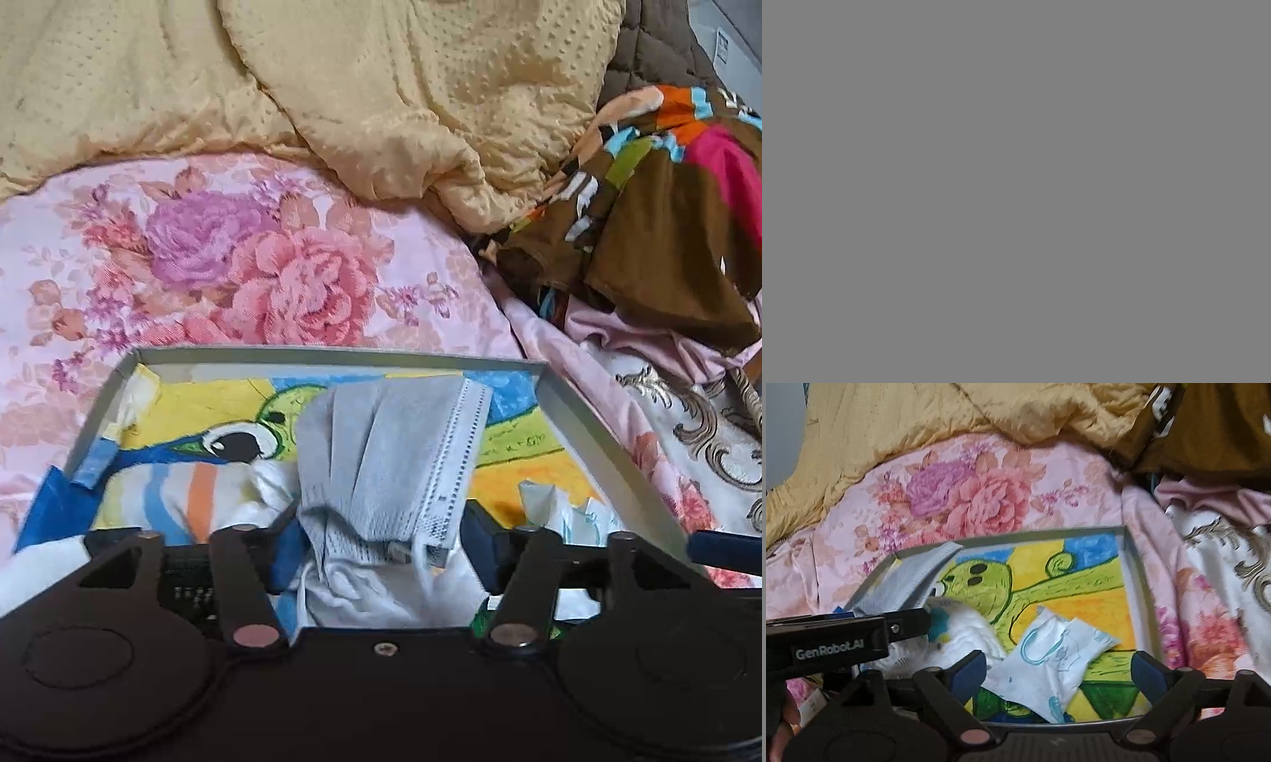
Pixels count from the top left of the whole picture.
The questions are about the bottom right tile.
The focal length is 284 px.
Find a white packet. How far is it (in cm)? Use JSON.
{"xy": [1055, 665], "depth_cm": 18.5}
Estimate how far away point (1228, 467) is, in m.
0.252
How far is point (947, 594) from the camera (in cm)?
33.2
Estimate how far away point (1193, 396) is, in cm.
27.6
